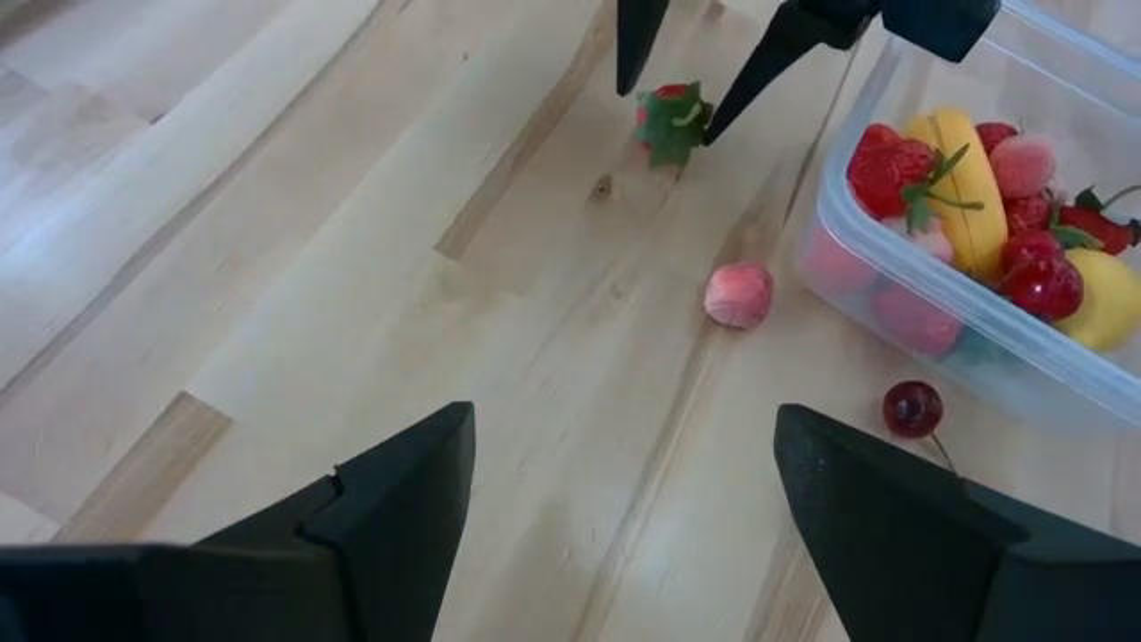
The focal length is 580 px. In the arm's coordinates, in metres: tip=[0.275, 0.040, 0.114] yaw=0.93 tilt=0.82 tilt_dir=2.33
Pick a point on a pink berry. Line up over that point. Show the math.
Pink berry: at (738, 291)
Spot straight below the gripper: (549, 518)
Offset right in the picture ≈ 0.072 m
Offset up in the picture ≈ 0.085 m
Picture right, in the arm's axes = (cos(yaw), sin(yaw)) = (cos(0.93), sin(0.93)) = (0.598, 0.802)
Picture up, in the arm's axes = (-sin(yaw), cos(yaw)) = (-0.802, 0.598)
Move = offset right × picture right + offset up × picture up = 0.072 × (0.598, 0.802) + 0.085 × (-0.802, 0.598) = (-0.025, 0.109) m
New position = tip + move = (0.275, 0.040) + (-0.025, 0.109) = (0.250, 0.149) m
Distance to move = √((-0.025)² + 0.109²) = 0.112 m
Lined up to begin with (within 0.02 m)? 0.112 ≥ 0.02, so no
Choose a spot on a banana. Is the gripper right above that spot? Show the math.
Banana: at (976, 232)
Spot straight below the gripper: (549, 518)
Offset right in the picture ≈ 0.179 m
Offset up in the picture ≈ 0.115 m
Picture right, in the arm's axes = (cos(yaw), sin(yaw)) = (cos(0.93), sin(0.93)) = (0.598, 0.802)
Picture up, in the arm's axes = (-sin(yaw), cos(yaw)) = (-0.802, 0.598)
Move = offset right × picture right + offset up × picture up = 0.179 × (0.598, 0.802) + 0.115 × (-0.802, 0.598) = (0.015, 0.212) m
New position = tip + move = (0.275, 0.040) + (0.015, 0.212) = (0.290, 0.252) m
Distance to move = √(0.015² + 0.212²) = 0.213 m
Lined up (within 0.02 m)? 0.213 ≥ 0.02, so no
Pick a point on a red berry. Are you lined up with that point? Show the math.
Red berry: at (913, 403)
Spot straight below the gripper: (549, 518)
Offset right in the picture ≈ 0.143 m
Offset up in the picture ≈ 0.043 m
Picture right, in the arm's axes = (cos(yaw), sin(yaw)) = (cos(0.93), sin(0.93)) = (0.598, 0.802)
Picture up, in the arm's axes = (-sin(yaw), cos(yaw)) = (-0.802, 0.598)
Move = offset right × picture right + offset up × picture up = 0.143 × (0.598, 0.802) + 0.043 × (-0.802, 0.598) = (0.051, 0.140) m
New position = tip + move = (0.275, 0.040) + (0.051, 0.140) = (0.326, 0.180) m
Distance to move = √(0.051² + 0.140²) = 0.149 m
Lined up (within 0.02 m)? 0.149 ≥ 0.02, so no
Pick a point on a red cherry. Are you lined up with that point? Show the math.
Red cherry: at (1031, 246)
Spot straight below the gripper: (549, 518)
Offset right in the picture ≈ 0.192 m
Offset up in the picture ≈ 0.102 m
Picture right, in the arm's axes = (cos(yaw), sin(yaw)) = (cos(0.93), sin(0.93)) = (0.598, 0.802)
Picture up, in the arm's axes = (-sin(yaw), cos(yaw)) = (-0.802, 0.598)
Move = offset right × picture right + offset up × picture up = 0.192 × (0.598, 0.802) + 0.102 × (-0.802, 0.598) = (0.033, 0.215) m
New position = tip + move = (0.275, 0.040) + (0.033, 0.215) = (0.308, 0.255) m
Distance to move = √(0.033² + 0.215²) = 0.218 m
Lined up (within 0.02 m)? 0.218 ≥ 0.02, so no
